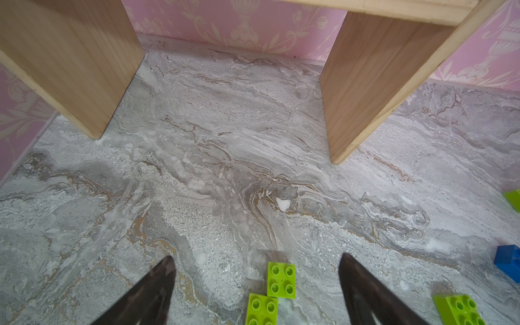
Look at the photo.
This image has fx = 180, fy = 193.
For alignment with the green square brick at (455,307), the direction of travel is right.
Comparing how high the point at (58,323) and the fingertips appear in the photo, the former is lower.
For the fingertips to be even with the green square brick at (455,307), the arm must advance 5 cm.
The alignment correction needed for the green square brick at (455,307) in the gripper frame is 23 cm right and 15 cm down.
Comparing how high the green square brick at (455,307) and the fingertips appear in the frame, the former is lower.
